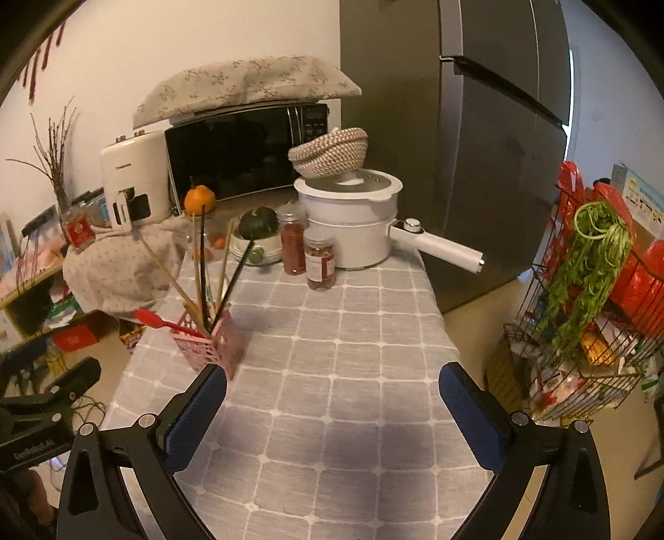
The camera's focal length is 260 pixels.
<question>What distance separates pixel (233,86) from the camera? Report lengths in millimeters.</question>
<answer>432 mm.</answer>
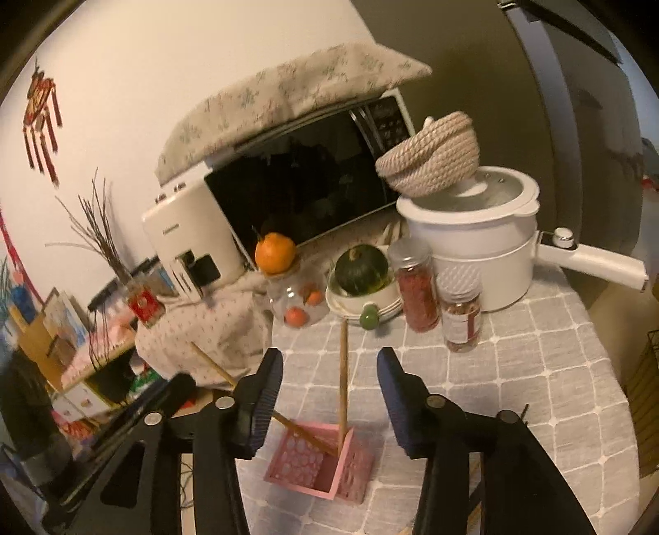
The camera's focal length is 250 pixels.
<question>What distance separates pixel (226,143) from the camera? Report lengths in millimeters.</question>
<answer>388 mm.</answer>
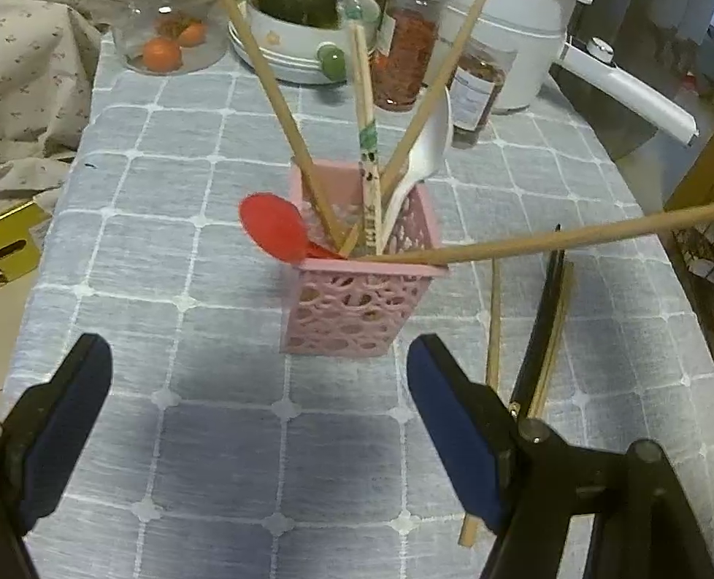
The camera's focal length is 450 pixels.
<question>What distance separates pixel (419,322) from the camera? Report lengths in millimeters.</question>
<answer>313 mm.</answer>
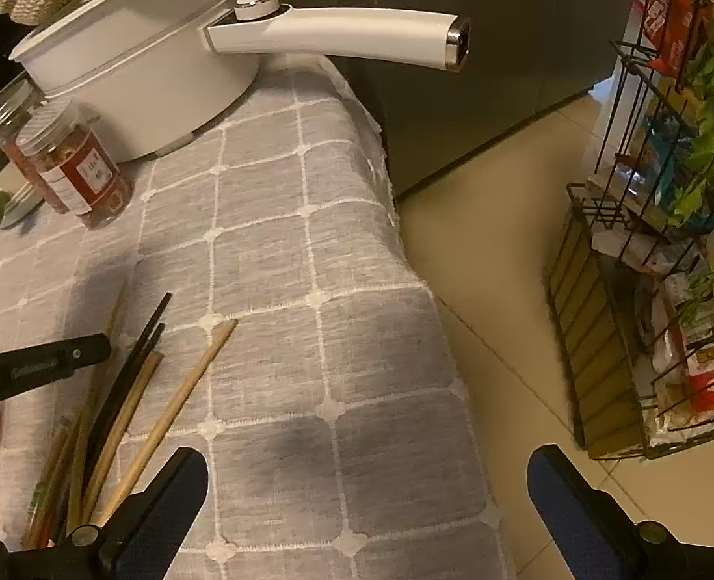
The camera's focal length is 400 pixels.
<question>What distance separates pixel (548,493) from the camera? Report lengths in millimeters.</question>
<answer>83 mm.</answer>
